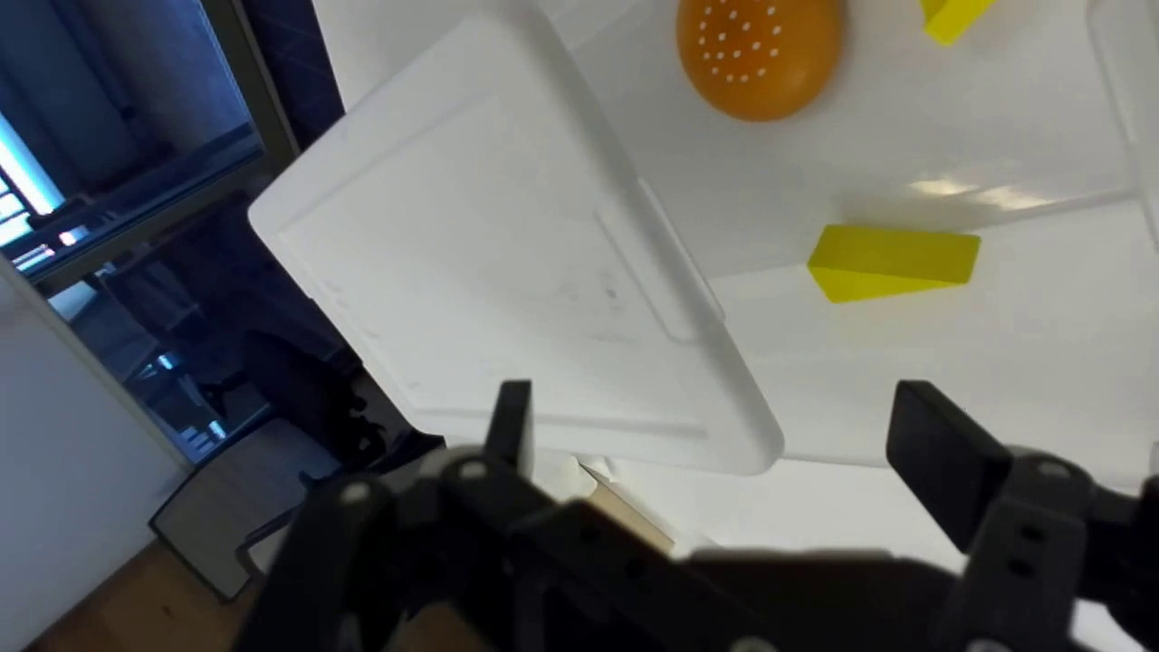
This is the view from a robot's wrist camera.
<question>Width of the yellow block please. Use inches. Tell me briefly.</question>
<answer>To grasp the yellow block, the gripper must open about 1.2 inches.</answer>
